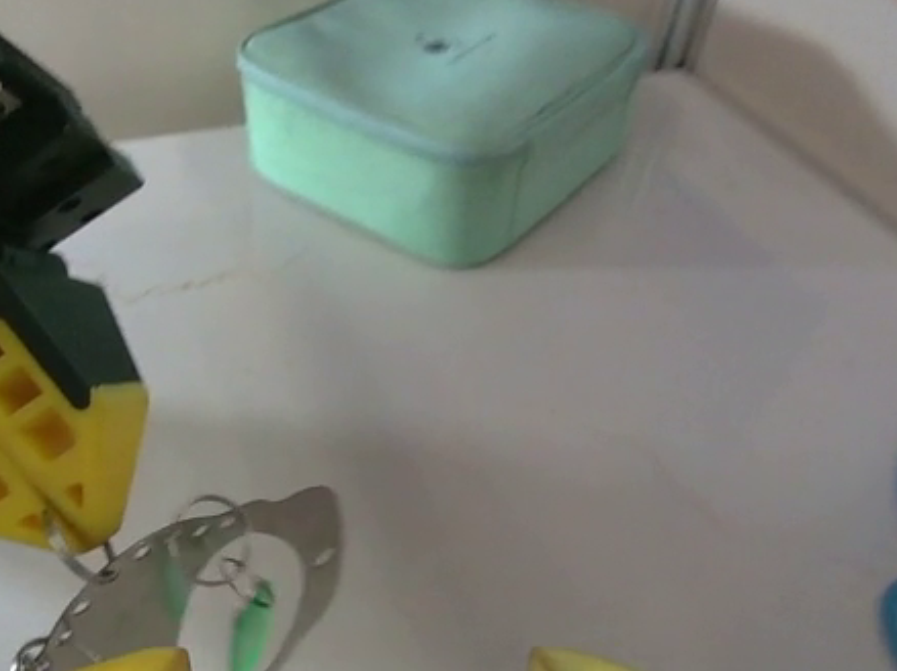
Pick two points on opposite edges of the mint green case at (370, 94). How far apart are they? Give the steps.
Actual size ≈ 28.1 cm
Edge pixels: (238, 58), (607, 161)
Apparent size = √((607 − 238)² + (161 − 58)²) = 383 px
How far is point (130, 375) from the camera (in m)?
0.195
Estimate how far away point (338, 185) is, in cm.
55.1
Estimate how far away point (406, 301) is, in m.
0.516
